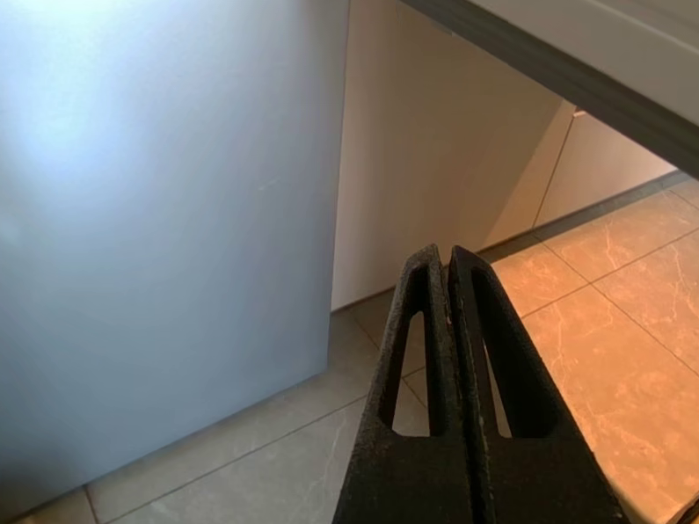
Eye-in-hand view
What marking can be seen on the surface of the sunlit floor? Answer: It has thin, pale, irregular veins like those in marble.
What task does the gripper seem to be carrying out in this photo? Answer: The task isn't clear, as the gripper's fingers are closed near some panels above a tiled floor with no obvious item being handled.
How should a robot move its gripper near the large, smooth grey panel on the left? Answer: Slowly, without scraping the surface.
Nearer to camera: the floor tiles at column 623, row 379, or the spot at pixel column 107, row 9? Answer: The spot at pixel column 107, row 9
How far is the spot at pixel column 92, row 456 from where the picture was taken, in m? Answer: 0.919 m
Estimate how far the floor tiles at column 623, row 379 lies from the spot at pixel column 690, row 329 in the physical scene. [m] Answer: 0.254 m
